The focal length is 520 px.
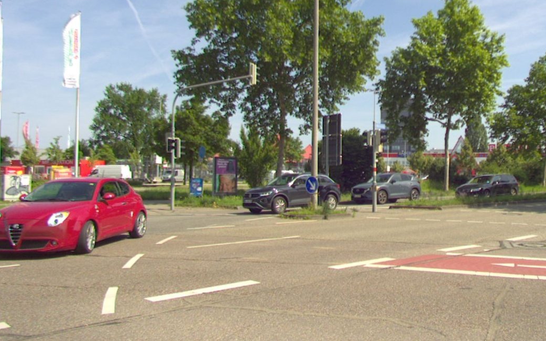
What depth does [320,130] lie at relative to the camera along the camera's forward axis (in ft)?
109

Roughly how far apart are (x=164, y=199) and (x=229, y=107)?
6337 mm

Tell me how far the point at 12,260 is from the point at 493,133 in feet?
143

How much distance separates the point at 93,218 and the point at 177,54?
17476 mm

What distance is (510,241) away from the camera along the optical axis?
11.7 metres

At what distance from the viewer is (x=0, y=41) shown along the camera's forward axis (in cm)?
3567

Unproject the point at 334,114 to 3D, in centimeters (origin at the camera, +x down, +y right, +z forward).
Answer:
(-321, 366, 3043)

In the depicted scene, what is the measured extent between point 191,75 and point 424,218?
14908 mm

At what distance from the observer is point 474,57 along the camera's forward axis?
31631 millimetres

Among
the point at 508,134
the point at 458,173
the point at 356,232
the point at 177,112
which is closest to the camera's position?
the point at 356,232

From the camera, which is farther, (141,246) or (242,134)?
(242,134)

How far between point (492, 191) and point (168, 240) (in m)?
20.8

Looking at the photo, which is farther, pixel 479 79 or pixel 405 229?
pixel 479 79

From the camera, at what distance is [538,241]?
37.6ft

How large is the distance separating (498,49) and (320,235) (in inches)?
1028

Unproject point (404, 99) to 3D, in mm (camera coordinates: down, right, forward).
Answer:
(-4814, 9162, 35393)

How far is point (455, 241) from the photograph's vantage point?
11851 millimetres

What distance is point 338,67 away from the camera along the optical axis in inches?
1060

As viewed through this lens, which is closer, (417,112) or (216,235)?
(216,235)

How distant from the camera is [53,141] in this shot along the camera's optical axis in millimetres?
64325

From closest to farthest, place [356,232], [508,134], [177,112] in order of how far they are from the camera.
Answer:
[356,232]
[177,112]
[508,134]

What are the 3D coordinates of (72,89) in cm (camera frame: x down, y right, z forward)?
(-531, -1317, 3725)

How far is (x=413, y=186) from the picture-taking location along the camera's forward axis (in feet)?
93.4
